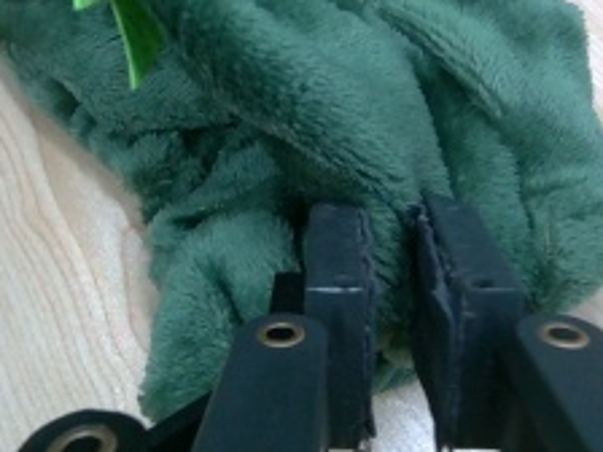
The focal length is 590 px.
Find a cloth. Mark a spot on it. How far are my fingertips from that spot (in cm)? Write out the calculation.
Where the fingertips would meet: pixel (384, 238), depth ≈ 11.2 cm
Cloth: pixel (370, 79), depth ≈ 10.0 cm
Ahead = object depth − fingertip depth = 10.0 − 11.2 = -1.2 cm
Right of the fingertips ≈ -0.3 cm
Down from the fingertips ≈ -2.8 cm
Distance = √(ahead² + right² + down²) = √((-1.2)² + (-0.3)² + (-2.8)²) = 3.1 cm
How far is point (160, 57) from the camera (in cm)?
14.4
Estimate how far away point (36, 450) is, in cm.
5.6
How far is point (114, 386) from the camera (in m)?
0.13
